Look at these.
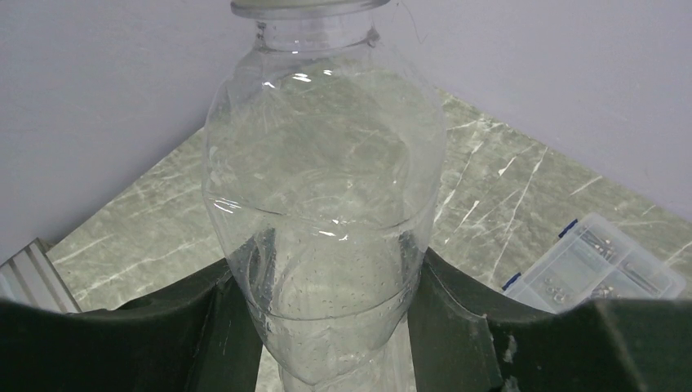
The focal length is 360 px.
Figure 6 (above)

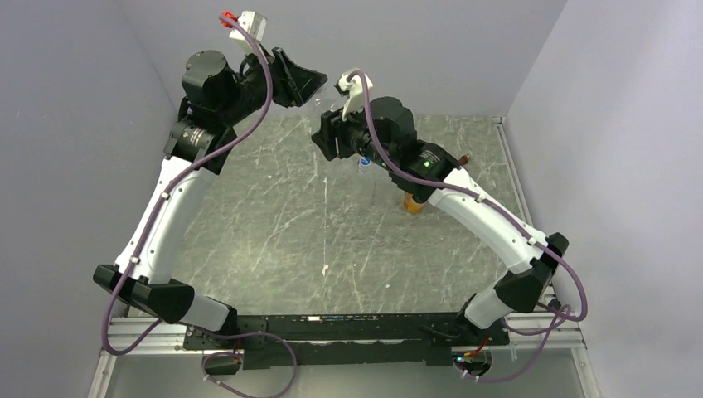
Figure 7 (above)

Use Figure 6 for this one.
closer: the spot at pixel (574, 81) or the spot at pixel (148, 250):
the spot at pixel (574, 81)
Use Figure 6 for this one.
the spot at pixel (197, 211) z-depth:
61.5 centimeters
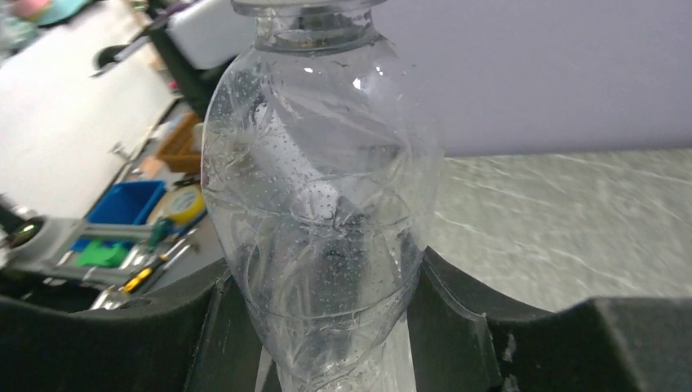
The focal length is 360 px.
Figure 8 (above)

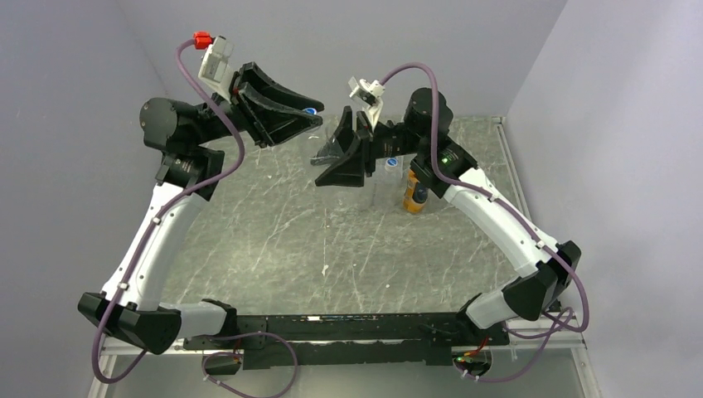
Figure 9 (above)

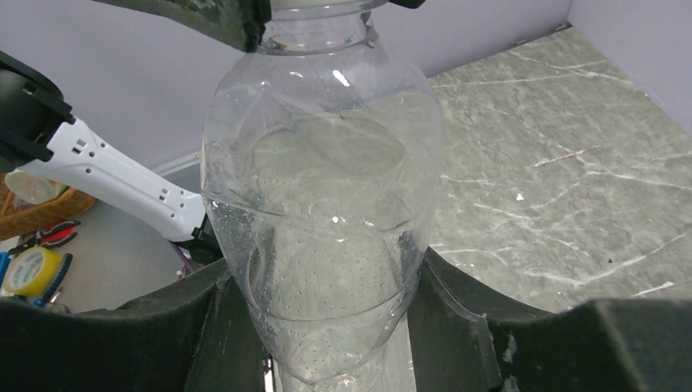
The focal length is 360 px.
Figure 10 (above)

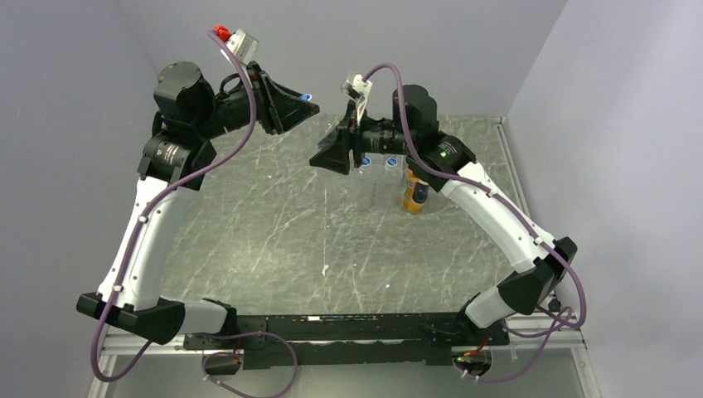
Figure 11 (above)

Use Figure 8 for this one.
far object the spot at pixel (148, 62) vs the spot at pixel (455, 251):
the spot at pixel (148, 62)
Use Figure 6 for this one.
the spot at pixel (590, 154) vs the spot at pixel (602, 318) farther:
the spot at pixel (590, 154)
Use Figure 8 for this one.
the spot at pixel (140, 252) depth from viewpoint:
81.9 centimeters
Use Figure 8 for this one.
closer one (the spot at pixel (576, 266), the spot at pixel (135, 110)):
the spot at pixel (576, 266)
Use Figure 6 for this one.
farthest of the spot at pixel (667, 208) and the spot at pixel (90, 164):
the spot at pixel (90, 164)
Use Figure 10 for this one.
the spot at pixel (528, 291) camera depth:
48.2 centimeters
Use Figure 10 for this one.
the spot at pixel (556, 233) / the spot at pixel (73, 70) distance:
82.5 centimeters
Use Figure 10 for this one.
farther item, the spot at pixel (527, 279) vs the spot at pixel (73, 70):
the spot at pixel (73, 70)
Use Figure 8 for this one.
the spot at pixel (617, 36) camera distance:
55.1 centimeters
